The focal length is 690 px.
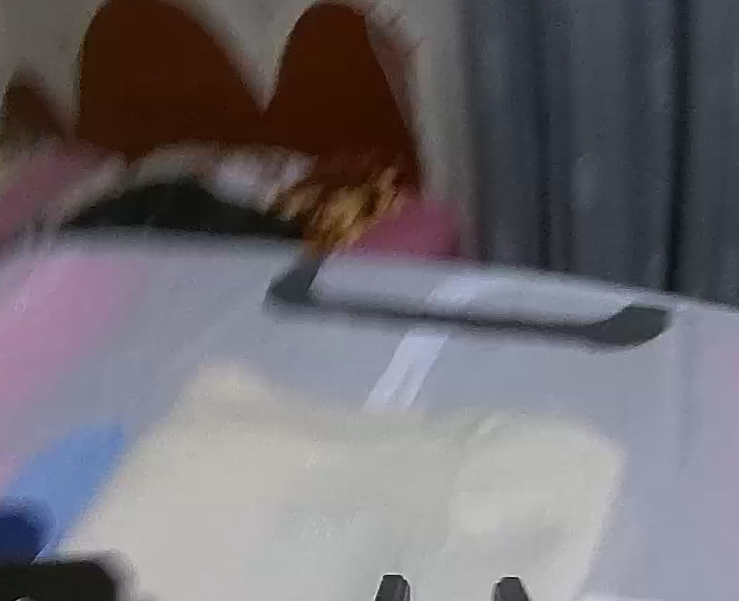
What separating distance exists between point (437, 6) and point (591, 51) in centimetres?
33.8

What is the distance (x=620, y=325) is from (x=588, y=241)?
0.887m

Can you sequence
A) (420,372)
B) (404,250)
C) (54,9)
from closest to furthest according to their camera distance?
(420,372) < (404,250) < (54,9)

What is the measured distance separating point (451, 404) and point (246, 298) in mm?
185

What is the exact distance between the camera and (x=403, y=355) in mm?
370

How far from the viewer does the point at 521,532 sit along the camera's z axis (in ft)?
0.752

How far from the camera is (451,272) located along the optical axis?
44.5cm

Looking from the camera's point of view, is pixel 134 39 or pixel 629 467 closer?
pixel 629 467

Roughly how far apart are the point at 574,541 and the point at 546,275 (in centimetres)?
110.0

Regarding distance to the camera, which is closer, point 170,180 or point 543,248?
point 170,180

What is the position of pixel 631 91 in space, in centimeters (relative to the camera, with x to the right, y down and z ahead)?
(42.2, -36.4, 106.6)

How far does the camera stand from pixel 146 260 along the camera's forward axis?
53.2 cm

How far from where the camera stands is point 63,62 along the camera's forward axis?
168.1 centimetres

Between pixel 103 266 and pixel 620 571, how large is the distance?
454mm

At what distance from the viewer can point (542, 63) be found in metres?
1.130

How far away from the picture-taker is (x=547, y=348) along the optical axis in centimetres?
35.4

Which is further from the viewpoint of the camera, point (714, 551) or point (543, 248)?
point (543, 248)

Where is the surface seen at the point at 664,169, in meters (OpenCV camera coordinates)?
(0.494, -0.240, 1.100)

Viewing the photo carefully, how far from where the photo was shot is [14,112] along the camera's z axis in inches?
72.29

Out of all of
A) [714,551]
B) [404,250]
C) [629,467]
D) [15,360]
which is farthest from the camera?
[404,250]

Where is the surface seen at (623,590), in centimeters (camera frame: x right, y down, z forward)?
(8.8, 10.0, 21.5)

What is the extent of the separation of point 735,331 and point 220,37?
1.374 metres

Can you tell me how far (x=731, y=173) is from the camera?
3.467 feet
